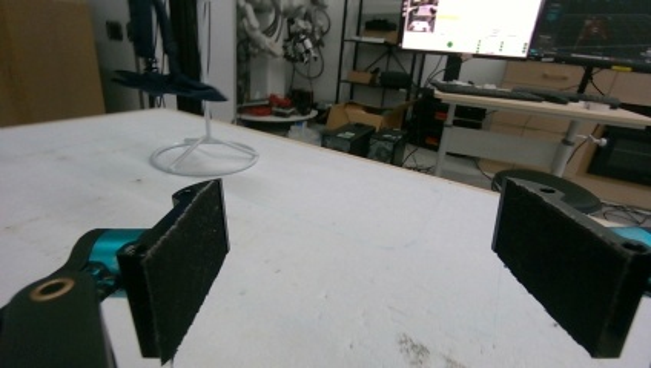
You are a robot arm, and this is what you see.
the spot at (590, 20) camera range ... 1.4 meters
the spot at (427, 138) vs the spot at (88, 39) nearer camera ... the spot at (88, 39)
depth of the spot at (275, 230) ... 0.3 meters
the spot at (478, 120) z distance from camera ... 2.4 meters
